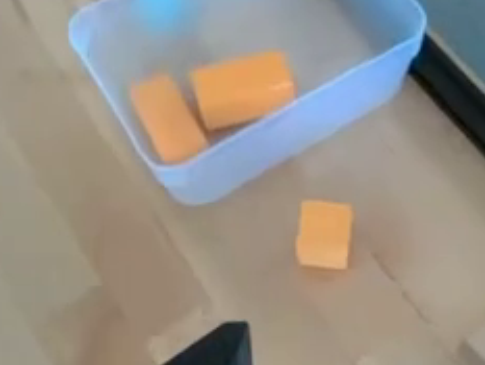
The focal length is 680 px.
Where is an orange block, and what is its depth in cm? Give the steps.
Position in the image: (244, 86)
Endpoints: (199, 102), (289, 77)
Apparent size = √((289 - 199)² + (102 - 77)²) = 93 px
Actual size ≈ 5.9 cm
Depth = focal length × actual size / apparent size = 680 × 5.9 / 93 = 43.1 cm
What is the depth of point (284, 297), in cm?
40.7
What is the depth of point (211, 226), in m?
0.424
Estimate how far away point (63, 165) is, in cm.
43.9
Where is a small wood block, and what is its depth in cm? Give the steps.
Position in the image: (323, 215)
Endpoints: (320, 265), (327, 203)
Apparent size = √((327 - 320)² + (265 - 203)²) = 62 px
Actual size ≈ 3.6 cm
Depth = focal length × actual size / apparent size = 680 × 3.6 / 62 = 39.5 cm
